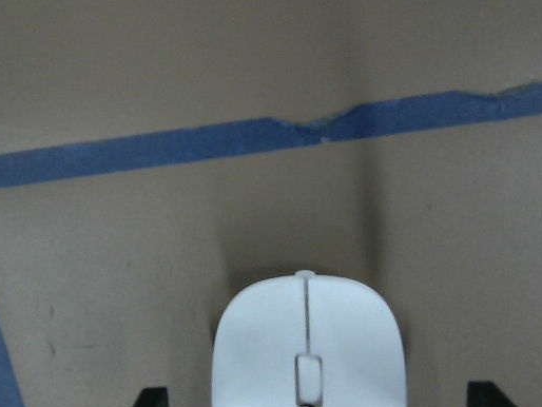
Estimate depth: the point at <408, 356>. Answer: It's 0.160 m away.
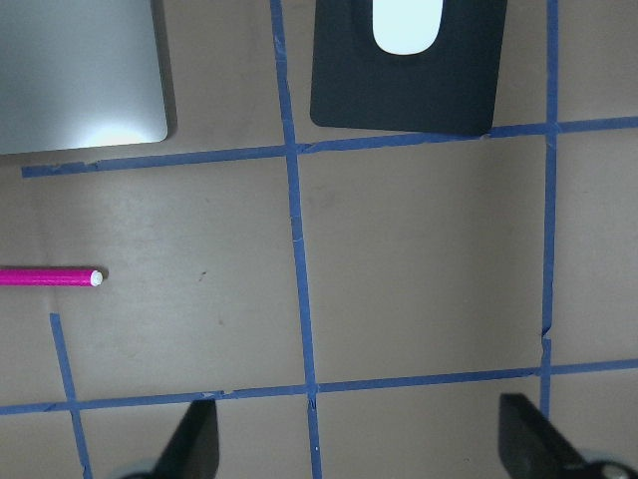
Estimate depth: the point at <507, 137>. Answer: It's 0.418 m away.
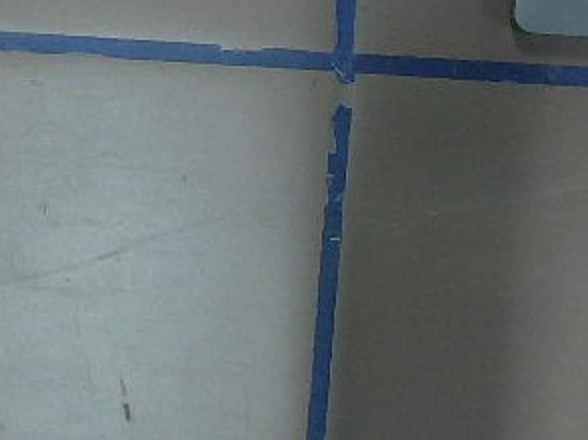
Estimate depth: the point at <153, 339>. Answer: It's 0.503 m away.
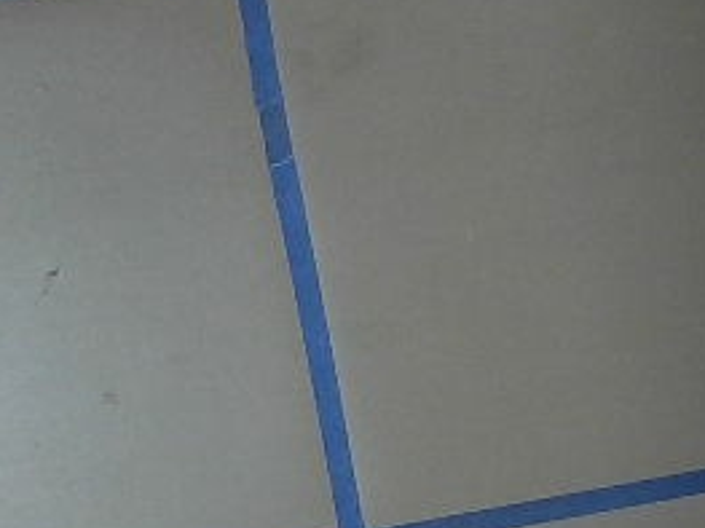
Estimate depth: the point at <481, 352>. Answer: It's 0.481 m away.
